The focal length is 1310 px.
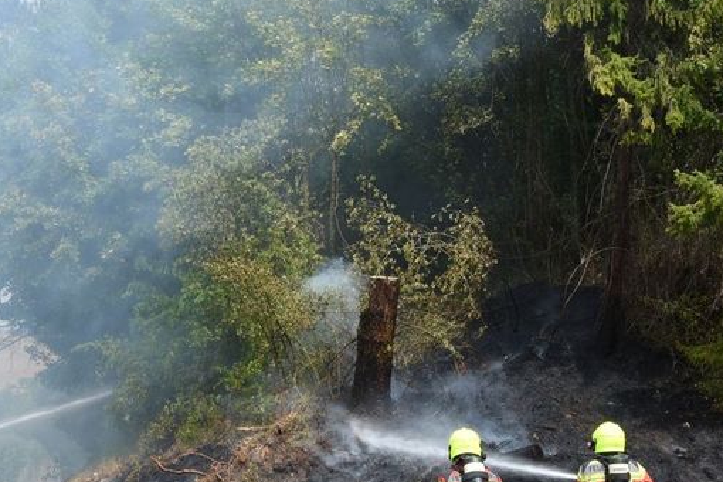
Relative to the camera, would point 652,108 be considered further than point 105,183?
No

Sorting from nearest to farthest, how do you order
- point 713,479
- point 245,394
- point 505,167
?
1. point 713,479
2. point 245,394
3. point 505,167

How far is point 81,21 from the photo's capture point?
25.5 meters

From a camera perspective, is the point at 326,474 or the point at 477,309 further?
the point at 477,309

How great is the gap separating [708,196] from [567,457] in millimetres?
3556

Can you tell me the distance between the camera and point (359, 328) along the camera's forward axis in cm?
1721

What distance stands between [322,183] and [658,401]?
6.49 metres

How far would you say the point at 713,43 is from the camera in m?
17.1

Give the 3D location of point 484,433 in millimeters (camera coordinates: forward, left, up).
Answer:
(16613, -1567, -2454)

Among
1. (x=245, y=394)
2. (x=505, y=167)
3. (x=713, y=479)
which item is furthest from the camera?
(x=505, y=167)

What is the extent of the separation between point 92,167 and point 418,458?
9127 millimetres

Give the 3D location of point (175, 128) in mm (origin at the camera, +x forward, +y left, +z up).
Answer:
(20431, 2887, 1737)

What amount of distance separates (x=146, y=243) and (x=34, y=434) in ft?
33.8

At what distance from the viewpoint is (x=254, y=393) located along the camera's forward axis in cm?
1839

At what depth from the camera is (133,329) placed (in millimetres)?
21760

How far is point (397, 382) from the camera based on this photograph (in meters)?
18.1

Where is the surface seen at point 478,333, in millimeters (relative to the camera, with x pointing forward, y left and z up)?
(19228, -1722, -1369)

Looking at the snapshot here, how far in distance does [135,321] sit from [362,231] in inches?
173

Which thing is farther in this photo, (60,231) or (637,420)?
(60,231)

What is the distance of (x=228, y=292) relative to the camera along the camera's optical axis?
60.5ft

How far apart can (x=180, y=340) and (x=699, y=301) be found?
7.75 m

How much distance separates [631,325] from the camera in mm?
18652

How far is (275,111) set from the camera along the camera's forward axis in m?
19.8
